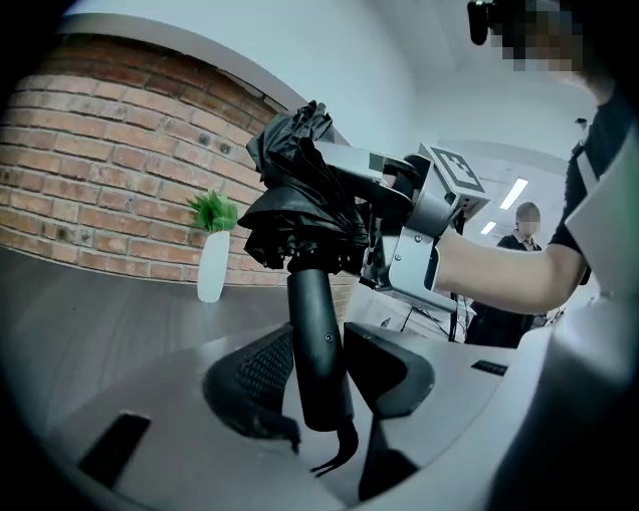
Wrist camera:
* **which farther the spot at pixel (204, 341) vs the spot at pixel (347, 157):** The spot at pixel (204, 341).
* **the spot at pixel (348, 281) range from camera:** 109.1 cm.
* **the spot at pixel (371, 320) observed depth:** 109.7 cm.
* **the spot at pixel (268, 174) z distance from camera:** 11.9 cm.
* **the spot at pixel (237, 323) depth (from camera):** 33.9 cm.
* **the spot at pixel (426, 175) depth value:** 10.9 cm.
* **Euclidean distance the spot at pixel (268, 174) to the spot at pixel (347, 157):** 7.1 cm.
